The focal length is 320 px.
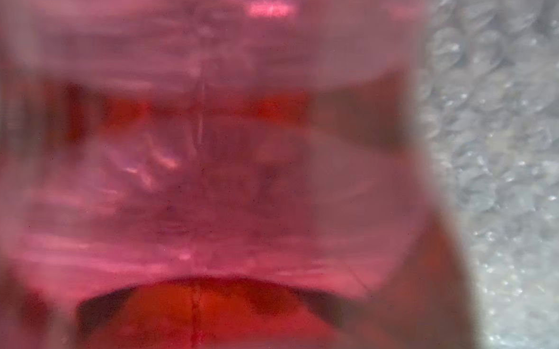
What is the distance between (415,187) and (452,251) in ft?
0.086

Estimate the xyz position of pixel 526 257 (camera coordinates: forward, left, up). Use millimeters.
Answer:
(125, -78, -25)

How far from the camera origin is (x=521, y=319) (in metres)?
0.133

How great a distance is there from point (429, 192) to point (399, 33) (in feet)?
0.154

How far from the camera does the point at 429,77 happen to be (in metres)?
0.102

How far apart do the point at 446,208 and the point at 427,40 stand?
50 mm

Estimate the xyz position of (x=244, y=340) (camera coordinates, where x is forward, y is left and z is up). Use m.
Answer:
(0.123, 0.014, -0.059)

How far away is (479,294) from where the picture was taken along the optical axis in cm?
12.9

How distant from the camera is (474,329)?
13.4 centimetres

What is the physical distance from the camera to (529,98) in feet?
0.351

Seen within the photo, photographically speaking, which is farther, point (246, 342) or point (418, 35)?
point (246, 342)

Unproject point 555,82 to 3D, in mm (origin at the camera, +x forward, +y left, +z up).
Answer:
(106, -74, 24)

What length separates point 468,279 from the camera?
126 millimetres

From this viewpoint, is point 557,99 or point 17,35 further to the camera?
point 557,99

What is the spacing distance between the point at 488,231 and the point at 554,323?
0.044 m

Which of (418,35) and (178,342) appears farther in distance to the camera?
(178,342)

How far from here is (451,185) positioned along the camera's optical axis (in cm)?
11.4

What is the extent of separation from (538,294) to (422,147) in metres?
0.066

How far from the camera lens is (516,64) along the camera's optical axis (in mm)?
103

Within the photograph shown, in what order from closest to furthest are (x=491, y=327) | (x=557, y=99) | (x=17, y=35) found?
(x=17, y=35) < (x=557, y=99) < (x=491, y=327)

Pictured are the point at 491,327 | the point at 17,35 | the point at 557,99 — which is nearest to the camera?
the point at 17,35

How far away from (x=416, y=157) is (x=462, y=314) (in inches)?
2.35

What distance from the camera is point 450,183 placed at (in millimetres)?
114
